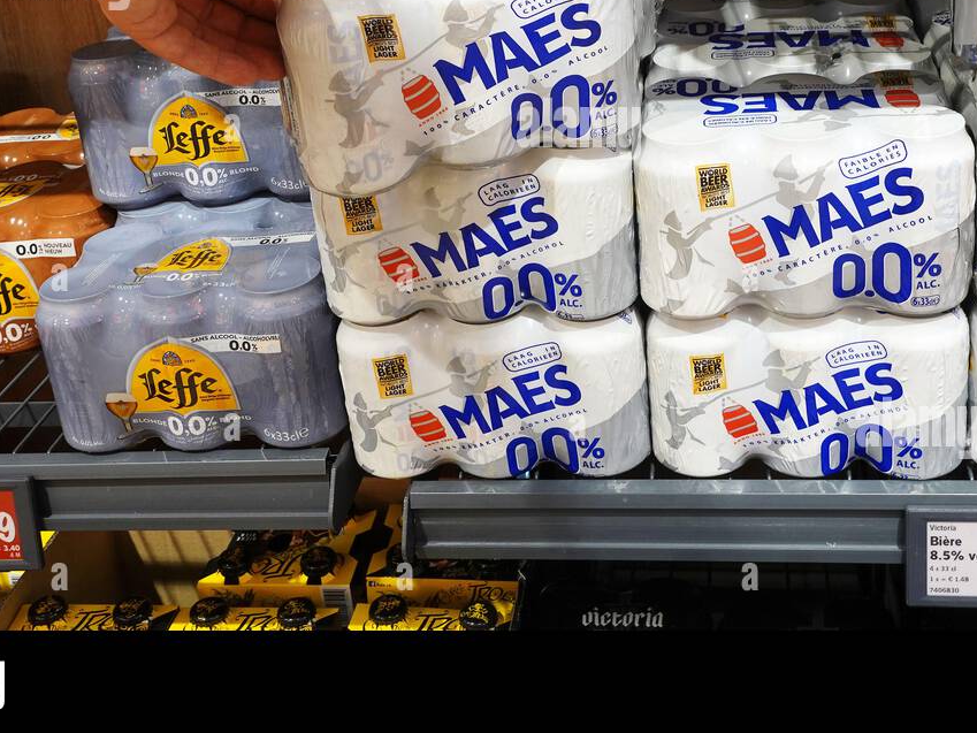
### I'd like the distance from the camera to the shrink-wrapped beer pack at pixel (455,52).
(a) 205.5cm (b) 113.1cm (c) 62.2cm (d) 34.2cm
b

